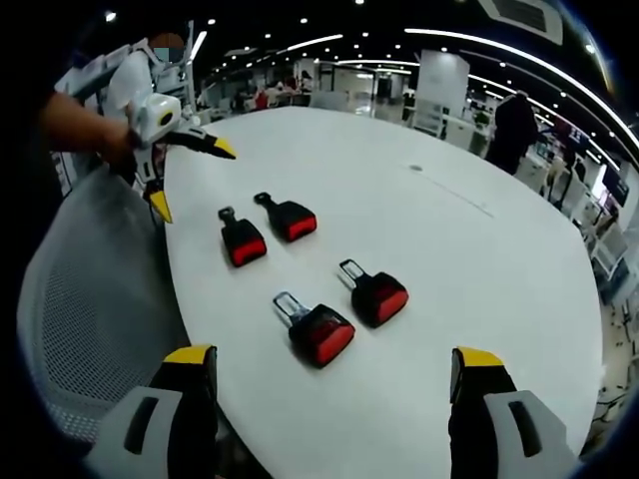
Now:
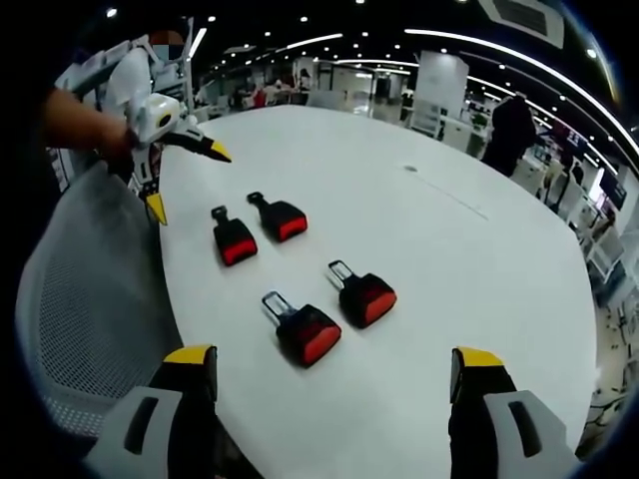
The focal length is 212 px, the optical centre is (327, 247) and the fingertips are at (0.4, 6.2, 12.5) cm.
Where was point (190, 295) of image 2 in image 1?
[198, 297]
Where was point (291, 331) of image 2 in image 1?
[304, 331]
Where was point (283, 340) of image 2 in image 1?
[295, 341]
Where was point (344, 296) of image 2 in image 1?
[357, 296]
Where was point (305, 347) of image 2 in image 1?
[318, 348]
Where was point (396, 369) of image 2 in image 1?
[409, 368]
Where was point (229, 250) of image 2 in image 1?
[238, 251]
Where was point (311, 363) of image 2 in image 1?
[324, 364]
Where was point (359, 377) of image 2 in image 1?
[373, 377]
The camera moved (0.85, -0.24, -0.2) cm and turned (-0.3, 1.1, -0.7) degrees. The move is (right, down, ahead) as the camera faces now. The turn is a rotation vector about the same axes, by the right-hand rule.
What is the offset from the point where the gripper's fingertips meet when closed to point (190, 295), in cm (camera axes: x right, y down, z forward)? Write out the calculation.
In image 1: (198, 297)
Lens distortion: too large to triangulate
Depth ~ 23.4 cm
Right of the camera ~ -18.2 cm
Down from the camera ~ 6.4 cm
From the fingertips = (right, down, depth) - fingertips = (-18.2, 6.4, 23.4) - (0.4, 6.2, 12.5) = (-18.6, 0.2, 10.9) cm
Would closing now pinch that exact spot? no
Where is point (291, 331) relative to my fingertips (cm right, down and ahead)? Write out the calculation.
In image 1: (304, 331)
Lens distortion: small
Corrected for the turn = (304, 331) rotated by (0.3, -1.1, 0.7) degrees = (299, 330)
Parallax in x = 299 - 291 = 8 px, too small to triangulate
Depth ~ 19.0 cm
Right of the camera ~ -3.4 cm
Down from the camera ~ 8.0 cm
From the fingertips = (right, down, depth) - fingertips = (-3.4, 8.0, 19.0) - (0.4, 6.2, 12.5) = (-3.8, 1.8, 6.5) cm
Would closing now pinch that exact spot? no
